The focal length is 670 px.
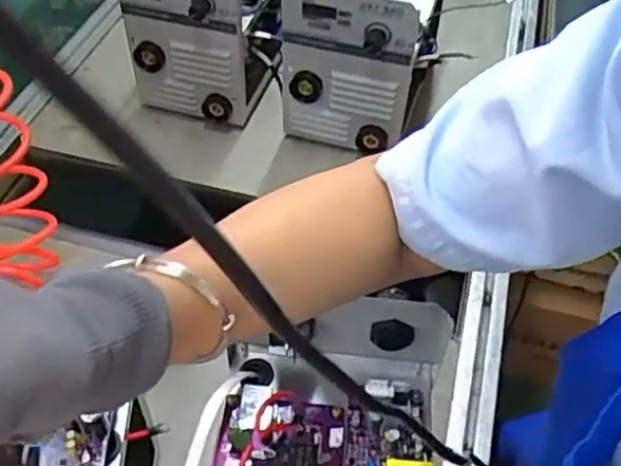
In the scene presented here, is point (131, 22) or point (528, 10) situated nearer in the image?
point (131, 22)

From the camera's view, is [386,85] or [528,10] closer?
[386,85]

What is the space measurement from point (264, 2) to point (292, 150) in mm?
190

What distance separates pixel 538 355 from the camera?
137.7cm

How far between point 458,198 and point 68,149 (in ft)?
2.241

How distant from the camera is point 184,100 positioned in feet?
2.866

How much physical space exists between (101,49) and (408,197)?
0.774 metres

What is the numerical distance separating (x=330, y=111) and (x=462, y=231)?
0.498 m

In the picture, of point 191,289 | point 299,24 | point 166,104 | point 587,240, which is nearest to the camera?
point 191,289

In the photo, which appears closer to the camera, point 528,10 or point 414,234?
point 414,234

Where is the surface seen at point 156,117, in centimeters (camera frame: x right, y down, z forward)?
(-20.5, -15.3, 87.7)

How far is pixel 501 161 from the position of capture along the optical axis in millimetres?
302

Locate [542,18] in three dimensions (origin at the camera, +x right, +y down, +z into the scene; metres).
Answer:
(0.365, -0.338, 1.063)

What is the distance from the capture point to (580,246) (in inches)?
12.48

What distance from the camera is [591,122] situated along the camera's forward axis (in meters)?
0.262

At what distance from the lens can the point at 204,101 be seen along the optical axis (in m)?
0.850

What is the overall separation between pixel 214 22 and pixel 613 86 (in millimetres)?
577

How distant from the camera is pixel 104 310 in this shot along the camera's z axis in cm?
24.0

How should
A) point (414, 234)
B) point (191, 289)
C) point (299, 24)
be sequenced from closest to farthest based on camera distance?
1. point (191, 289)
2. point (414, 234)
3. point (299, 24)

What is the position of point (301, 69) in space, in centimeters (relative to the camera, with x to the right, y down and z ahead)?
(-1.1, -19.3, 78.2)

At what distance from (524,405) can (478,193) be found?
1.170 m

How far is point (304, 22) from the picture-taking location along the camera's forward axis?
2.401 ft

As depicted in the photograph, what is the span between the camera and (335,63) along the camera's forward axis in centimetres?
76.8
